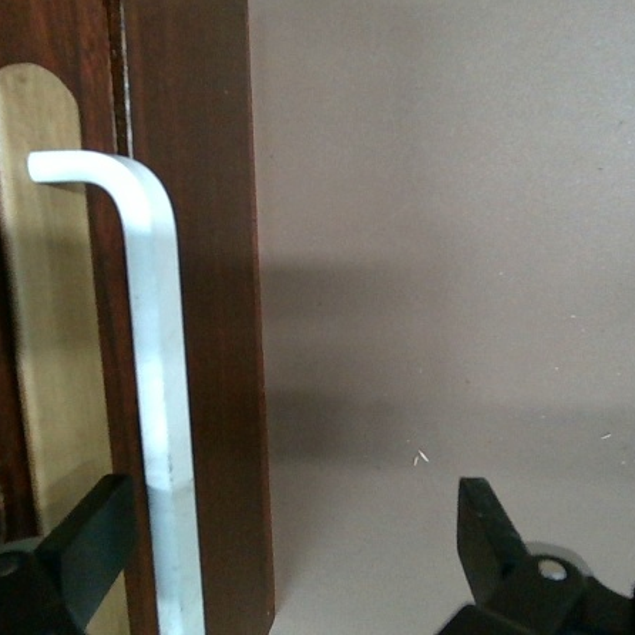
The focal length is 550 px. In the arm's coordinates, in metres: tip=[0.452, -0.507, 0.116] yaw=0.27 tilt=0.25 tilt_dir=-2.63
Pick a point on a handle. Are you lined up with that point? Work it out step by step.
Handle: at (158, 380)
Spot straight below the gripper: (370, 383)
Gap right in the picture ≈ -0.025 m
Gap up in the picture ≈ 0.046 m
Picture right, in the arm's axes = (cos(yaw), sin(yaw)) = (cos(0.27), sin(0.27)) = (0.964, 0.267)
Picture up, in the arm's axes = (-sin(yaw), cos(yaw)) = (-0.267, 0.964)
Move = gap right × picture right + gap up × picture up = -0.025 × (0.964, 0.267) + 0.046 × (-0.267, 0.964) = (-0.036, 0.038) m
Target = tip + move = (0.452, -0.507) + (-0.036, 0.038) = (0.416, -0.469) m
Length of the move = √((-0.036)² + 0.038²) = 0.052 m
Lined up (within 0.02 m)? 0.052 ≥ 0.02, so no
